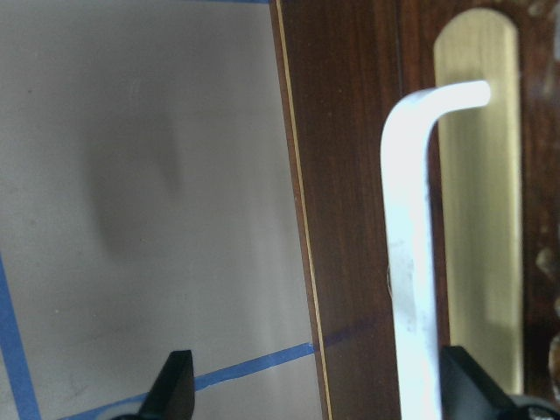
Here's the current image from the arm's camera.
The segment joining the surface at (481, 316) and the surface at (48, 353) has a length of 22.4 centimeters.
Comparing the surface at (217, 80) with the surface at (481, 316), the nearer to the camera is the surface at (481, 316).
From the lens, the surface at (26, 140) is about 21.1 centimeters away.
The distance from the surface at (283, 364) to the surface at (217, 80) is 19.9 centimeters.
